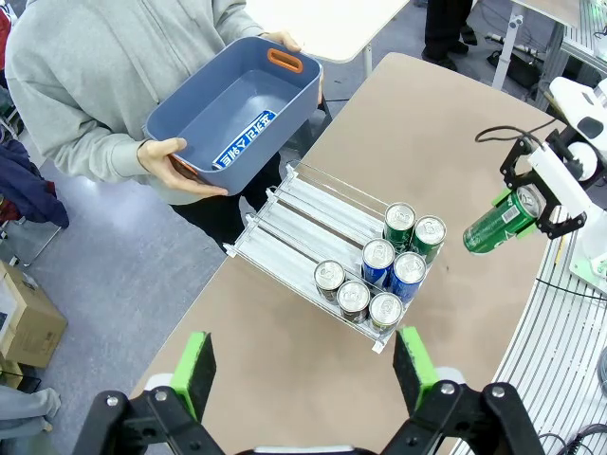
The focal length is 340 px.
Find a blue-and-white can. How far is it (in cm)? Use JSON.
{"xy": [377, 251], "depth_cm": 53.0}
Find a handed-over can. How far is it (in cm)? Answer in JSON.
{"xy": [519, 210], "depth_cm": 37.6}
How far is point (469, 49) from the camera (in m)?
2.08
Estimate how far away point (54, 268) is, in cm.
190.1
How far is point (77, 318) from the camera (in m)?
1.71
